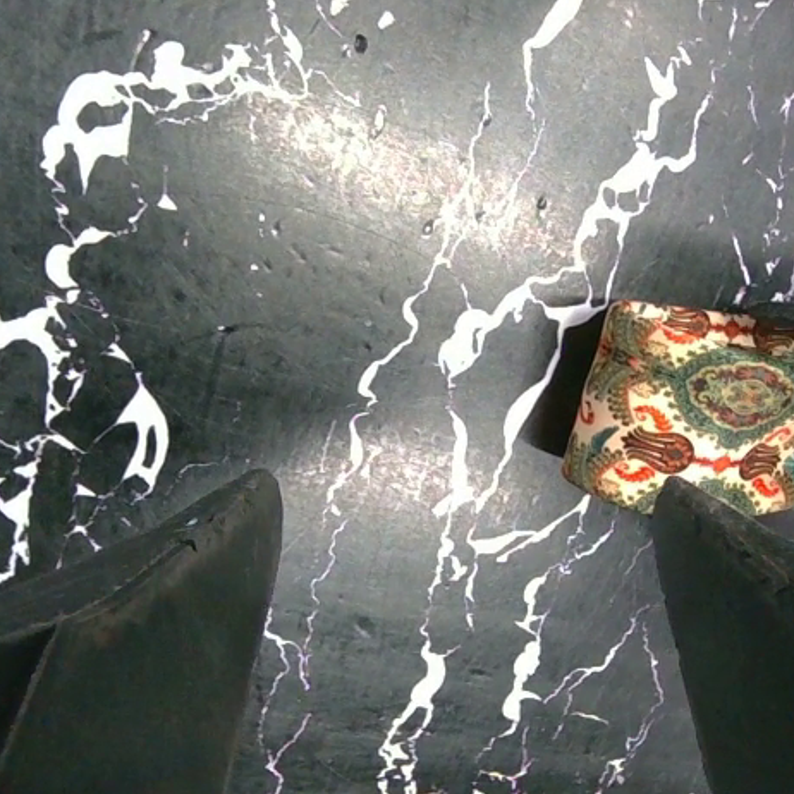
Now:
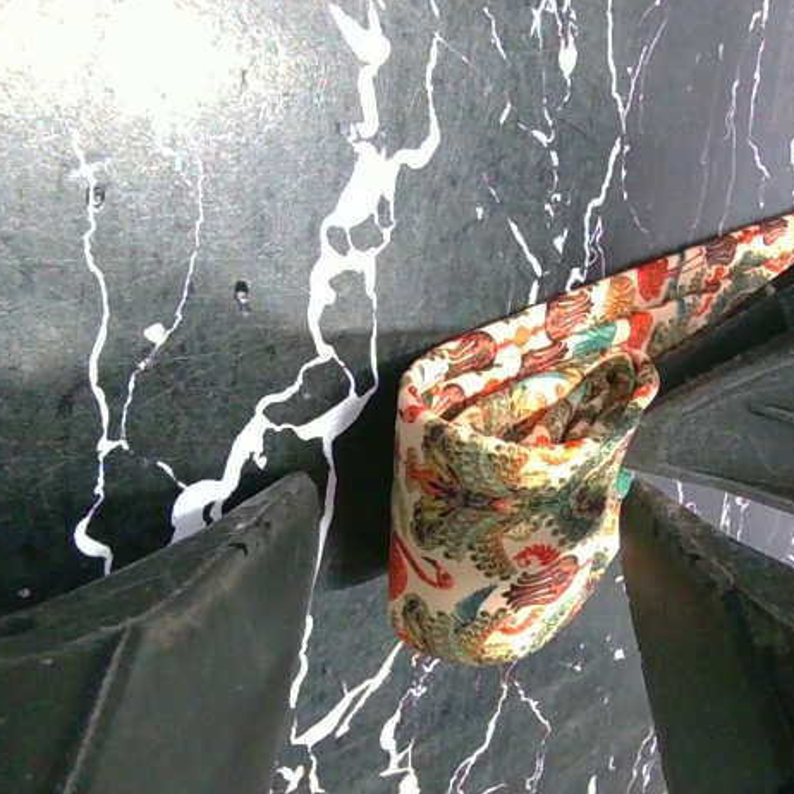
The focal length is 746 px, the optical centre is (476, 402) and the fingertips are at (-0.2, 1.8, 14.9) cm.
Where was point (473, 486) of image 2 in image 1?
[620, 345]
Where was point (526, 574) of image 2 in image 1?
[642, 429]
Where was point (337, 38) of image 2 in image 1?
[644, 77]
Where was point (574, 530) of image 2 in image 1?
[691, 414]
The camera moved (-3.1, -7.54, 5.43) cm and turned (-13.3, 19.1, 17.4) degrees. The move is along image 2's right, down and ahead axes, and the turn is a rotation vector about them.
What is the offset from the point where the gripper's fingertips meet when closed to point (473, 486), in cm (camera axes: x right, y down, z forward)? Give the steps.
Match in image 1: (620, 345)
Lens distortion: small
Corrected for the turn = (620, 345) rotated by (13.3, -19.1, -17.4) degrees = (320, 162)
Parallax in y = 162 − 486 = -324 px
Pixels from centre = 162 − 402 = -240 px
Depth = (focal length × move down − pixels from centre × move ahead) / parallax = (746 × (-7.54) − (-240) × 5.43) / (-324) = (-5624.84 − (-1303.2)) / (-324) = -4321.64 / (-324) = 13.3 cm
Right of the camera = (x − centre x) × depth / focal length = (473 − 476) × 13.3 / 746 = -0.1 cm
Down from the camera = (y − centre y) × depth / focal length = (486 − 402) × 13.3 / 746 = 1.5 cm
Offset = (right, down, depth) − fingertips = (-0.1, 1.5, 13.3) − (-0.2, 1.8, 14.9) = (0.1, -0.3, -1.6) cm
If I closed now, would that point be between the fingertips? maybe
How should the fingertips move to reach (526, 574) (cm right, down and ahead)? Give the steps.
Match in image 1: (642, 429)
Lens distortion: small
Corrected for the turn = (642, 429) rotated by (13.3, -19.1, -17.4) degrees = (368, 242)
Parallax in y = 242 − 574 = -332 px
Pixels from centre = 242 − 402 = -160 px
Depth = (focal length × move down − pixels from centre × move ahead) / parallax = (746 × (-7.54) − (-160) × 5.43) / (-332) = (-5624.84 − (-868.8)) / (-332) = -4756.04 / (-332) = 14.3 cm
Right of the camera = (x − centre x) × depth / focal length = (526 − 476) × 14.3 / 746 = 1.0 cm
Down from the camera = (y − centre y) × depth / focal length = (574 − 402) × 14.3 / 746 = 3.3 cm
Offset = (right, down, depth) − fingertips = (1.0, 3.3, 14.3) − (-0.2, 1.8, 14.9) = (1.2, 1.5, -0.6) cm
If I closed now, would that point be between the fingertips? yes
